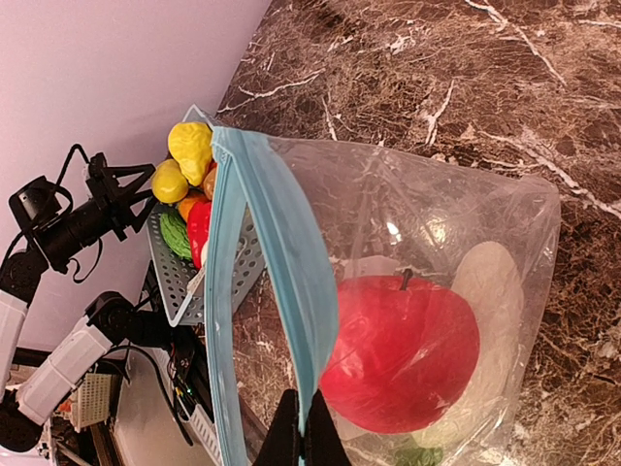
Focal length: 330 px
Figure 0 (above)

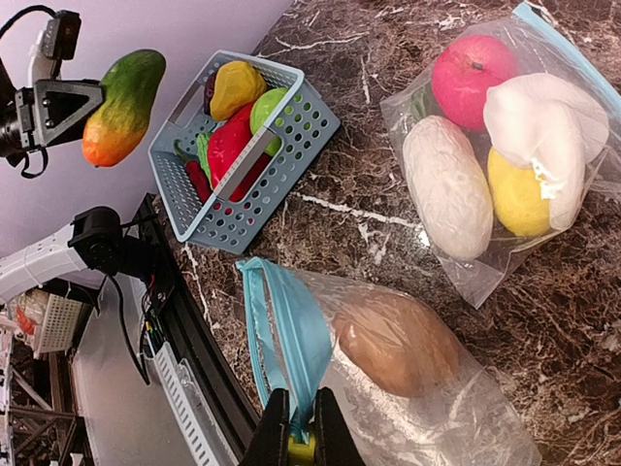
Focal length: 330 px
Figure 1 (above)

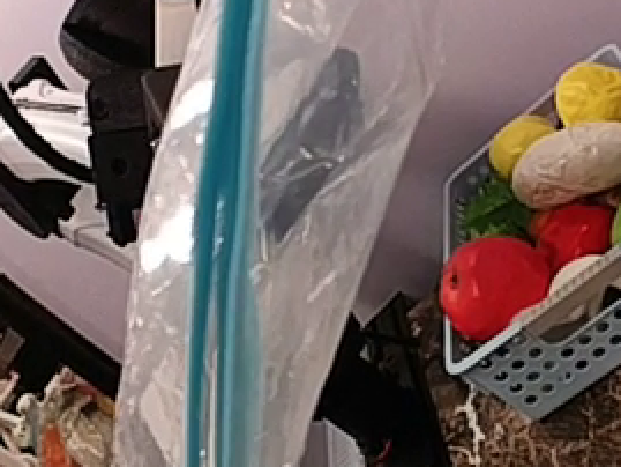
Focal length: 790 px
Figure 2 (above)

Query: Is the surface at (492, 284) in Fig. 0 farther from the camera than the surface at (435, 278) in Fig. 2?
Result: no
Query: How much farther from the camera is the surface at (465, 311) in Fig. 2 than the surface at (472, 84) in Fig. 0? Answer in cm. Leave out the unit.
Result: 26.3
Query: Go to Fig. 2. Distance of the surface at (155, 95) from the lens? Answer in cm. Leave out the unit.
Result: 28.2
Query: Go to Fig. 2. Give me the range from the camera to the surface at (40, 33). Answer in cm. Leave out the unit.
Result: 76.6
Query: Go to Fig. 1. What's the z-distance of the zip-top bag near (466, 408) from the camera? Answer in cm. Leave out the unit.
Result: 18.5
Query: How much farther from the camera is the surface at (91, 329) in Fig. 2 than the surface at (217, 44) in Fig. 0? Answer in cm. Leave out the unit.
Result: 27.2
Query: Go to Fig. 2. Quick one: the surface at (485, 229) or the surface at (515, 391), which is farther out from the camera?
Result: surface at (485, 229)
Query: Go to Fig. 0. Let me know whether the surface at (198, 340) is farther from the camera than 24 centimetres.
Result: yes
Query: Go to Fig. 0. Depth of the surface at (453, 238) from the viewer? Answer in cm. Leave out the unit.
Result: 23.9
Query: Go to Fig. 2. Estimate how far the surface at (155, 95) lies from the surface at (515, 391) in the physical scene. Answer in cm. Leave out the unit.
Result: 33.3
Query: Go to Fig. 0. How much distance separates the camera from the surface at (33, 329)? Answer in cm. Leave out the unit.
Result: 55.5
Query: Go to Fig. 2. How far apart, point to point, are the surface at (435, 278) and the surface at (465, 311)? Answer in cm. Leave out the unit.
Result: 34.5
